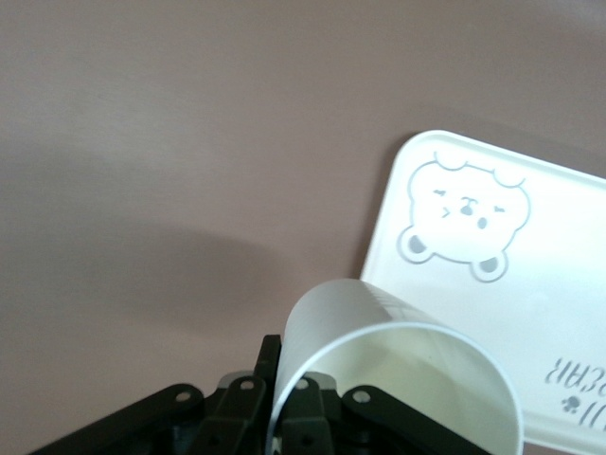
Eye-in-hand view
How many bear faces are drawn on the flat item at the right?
One bear face can be seen on it.
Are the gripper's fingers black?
Yes, the gripper's fingers are black.
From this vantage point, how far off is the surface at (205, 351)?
29.4 centimeters
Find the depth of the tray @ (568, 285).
30.1 centimeters
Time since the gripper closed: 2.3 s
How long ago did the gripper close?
The gripper closed 2.3 s ago.
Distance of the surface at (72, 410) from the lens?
29.4 centimeters
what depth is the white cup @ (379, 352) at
18.6 centimeters
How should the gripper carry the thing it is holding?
Keep a gentle but steady grip on its wall so that it doesn't bend or slip.
